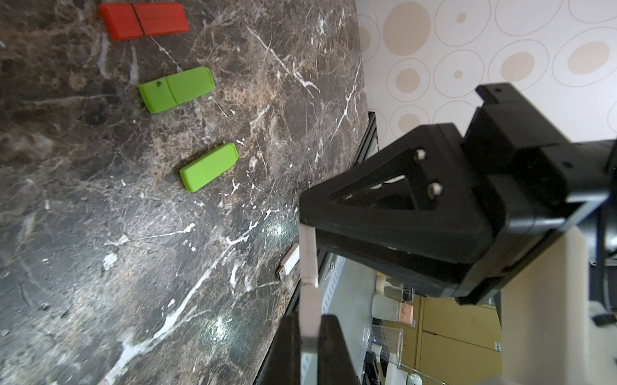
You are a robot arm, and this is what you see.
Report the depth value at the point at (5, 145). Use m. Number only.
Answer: 0.116
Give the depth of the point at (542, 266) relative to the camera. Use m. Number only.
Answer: 0.106
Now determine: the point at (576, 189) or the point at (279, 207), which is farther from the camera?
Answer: point at (279, 207)
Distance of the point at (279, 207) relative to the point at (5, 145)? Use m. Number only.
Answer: 0.231
